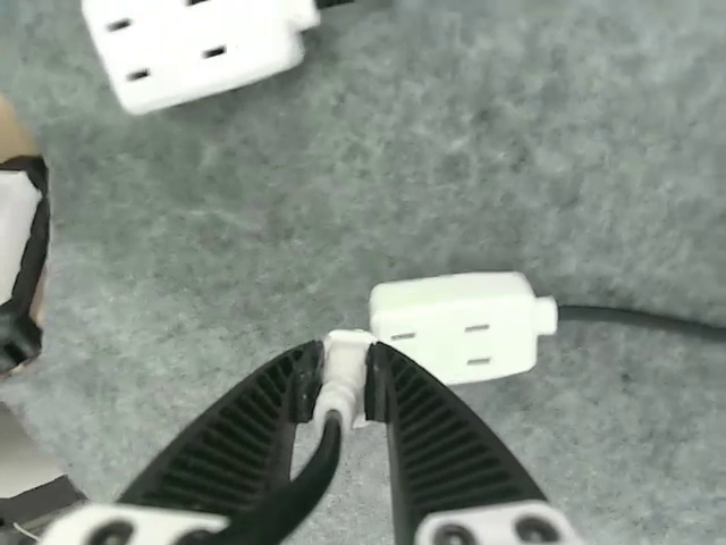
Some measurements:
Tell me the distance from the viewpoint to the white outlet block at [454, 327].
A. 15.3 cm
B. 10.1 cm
A
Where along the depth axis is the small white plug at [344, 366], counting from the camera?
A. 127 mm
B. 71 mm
A
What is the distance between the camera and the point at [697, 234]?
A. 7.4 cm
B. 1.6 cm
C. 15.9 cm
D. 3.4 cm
C
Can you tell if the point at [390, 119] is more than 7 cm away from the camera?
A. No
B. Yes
B
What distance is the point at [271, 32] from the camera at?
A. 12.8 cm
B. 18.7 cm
A
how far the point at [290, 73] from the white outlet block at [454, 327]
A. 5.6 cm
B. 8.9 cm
B
